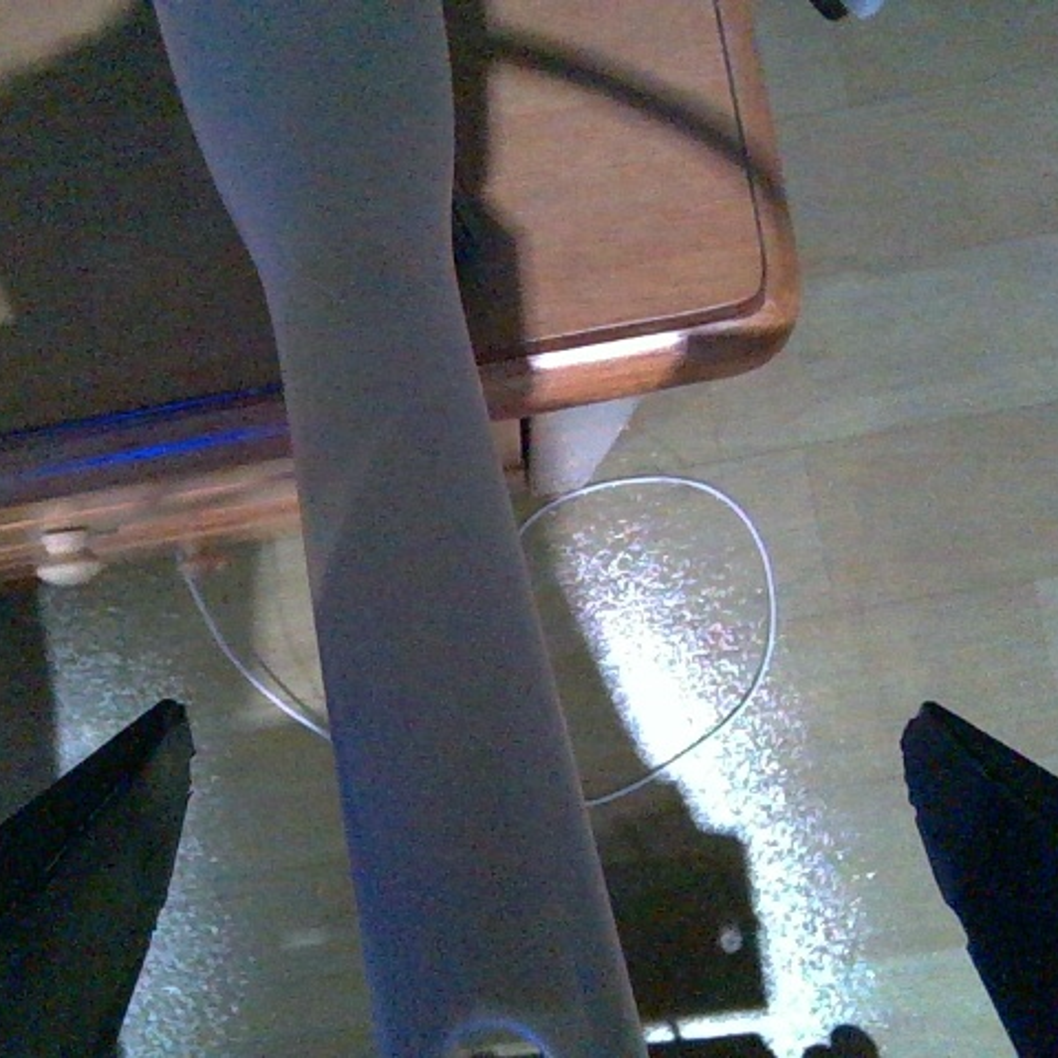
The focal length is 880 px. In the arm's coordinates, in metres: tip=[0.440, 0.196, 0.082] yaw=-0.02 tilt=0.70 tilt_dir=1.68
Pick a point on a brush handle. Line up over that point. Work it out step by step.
Brush handle: pixel (406, 554)
Spot straight below the gripper: (538, 736)
Gap right in the image ~ -0.013 m
Gap up in the image ~ 0.019 m
Image right, in the arm's axes = (cos(yaw), sin(yaw)) = (cos(-0.02), sin(-0.02)) = (1.000, -0.020)
Image up, in the arm's axes = (-sin(yaw), cos(yaw)) = (0.020, 1.000)
Move = gap right * image right + gap up * image up = -0.013 * (1.000, -0.020) + 0.019 * (0.020, 1.000) = (-0.013, 0.019) m
New position = tip + move = (0.440, 0.196) + (-0.013, 0.019) = (0.427, 0.215) m
Distance to move = sqrt((-0.013)**2 + 0.019**2) = 0.023 m
Already lined up (within 0.02 m)? 0.023 >= 0.02, so no
